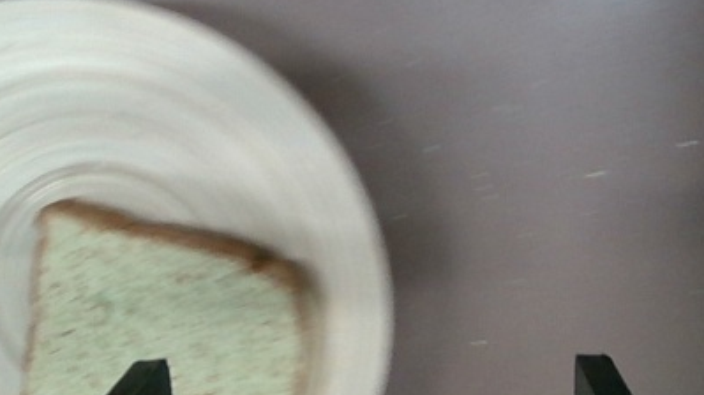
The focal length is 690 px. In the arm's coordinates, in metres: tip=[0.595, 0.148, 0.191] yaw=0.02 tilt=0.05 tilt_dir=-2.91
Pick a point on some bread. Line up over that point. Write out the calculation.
Bread: at (129, 290)
Going straight down, the gripper lands at: (413, 191)
Error right in the picture: about -0.140 m
Error up in the picture: about -0.044 m
Picture right, in the arm's axes = (cos(yaw), sin(yaw)) = (cos(0.02), sin(0.02)) = (1.000, 0.020)
Picture up, in the arm's axes = (-sin(yaw), cos(yaw)) = (-0.020, 1.000)
Move = error right * picture right + error up * picture up = -0.140 * (1.000, 0.020) + (-0.044) * (-0.020, 1.000) = (-0.139, -0.047) m
Target = tip + move = (0.595, 0.148) + (-0.139, -0.047) = (0.456, 0.101) m
Distance to move = sqrt((-0.139)^2 + (-0.047)^2) = 0.147 m
Lined up already (within 0.02 m)? 0.147 >= 0.02, so no
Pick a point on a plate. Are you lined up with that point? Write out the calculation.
Plate: at (16, 104)
Going straight down, the gripper lands at: (413, 191)
Error right in the picture: about -0.186 m
Error up in the picture: about 0.050 m
Picture right, in the arm's axes = (cos(yaw), sin(yaw)) = (cos(0.02), sin(0.02)) = (1.000, 0.020)
Picture up, in the arm's axes = (-sin(yaw), cos(yaw)) = (-0.020, 1.000)
Move = error right * picture right + error up * picture up = -0.186 * (1.000, 0.020) + 0.050 * (-0.020, 1.000) = (-0.187, 0.046) m
Target = tip + move = (0.595, 0.148) + (-0.187, 0.046) = (0.408, 0.194) m
Distance to move = sqrt((-0.187)^2 + 0.046^2) = 0.193 m
Lined up (within 0.02 m)? 0.193 >= 0.02, so no
